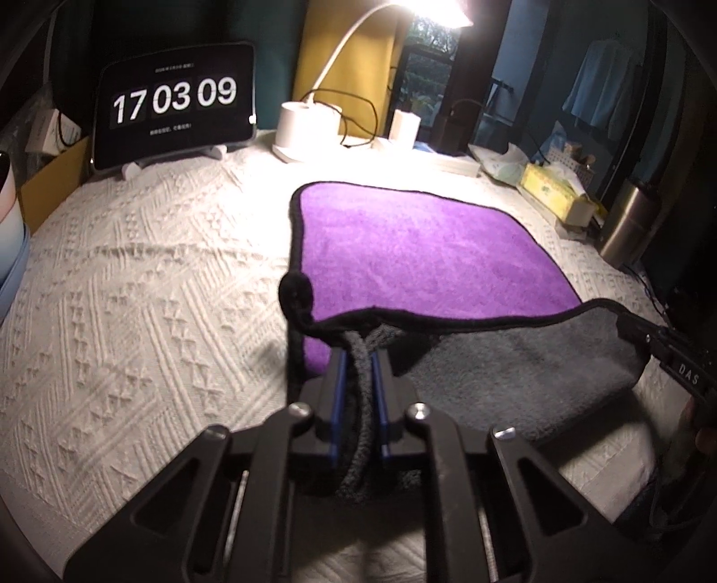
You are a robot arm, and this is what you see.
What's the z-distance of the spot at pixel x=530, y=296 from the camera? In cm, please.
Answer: 22
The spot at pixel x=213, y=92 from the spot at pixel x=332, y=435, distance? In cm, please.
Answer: 43
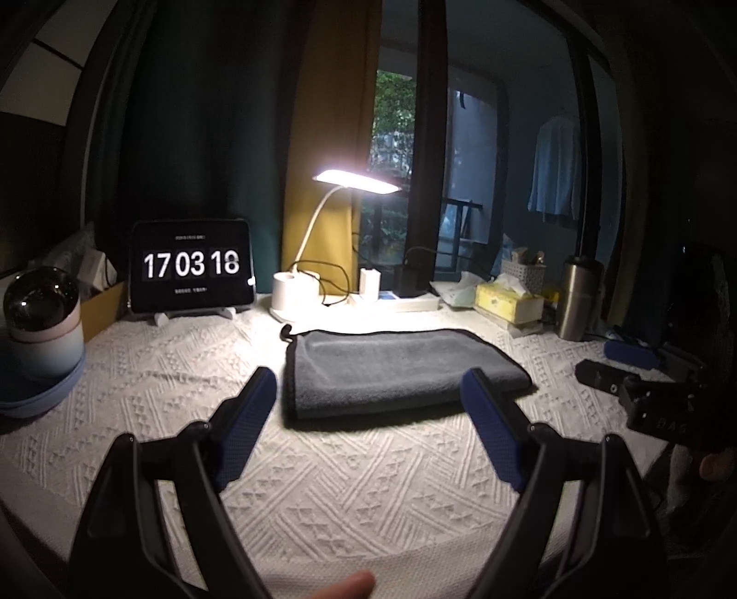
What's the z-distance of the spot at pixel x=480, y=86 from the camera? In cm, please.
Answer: 189
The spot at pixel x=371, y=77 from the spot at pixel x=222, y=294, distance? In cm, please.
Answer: 52
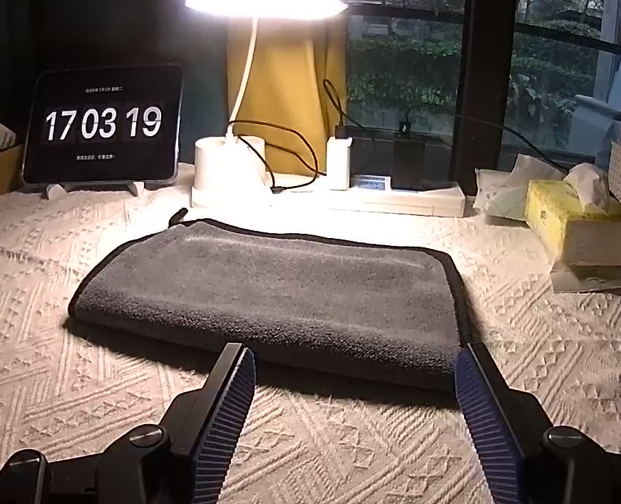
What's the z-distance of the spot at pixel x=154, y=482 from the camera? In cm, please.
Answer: 7
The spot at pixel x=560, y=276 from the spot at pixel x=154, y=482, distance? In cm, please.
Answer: 40
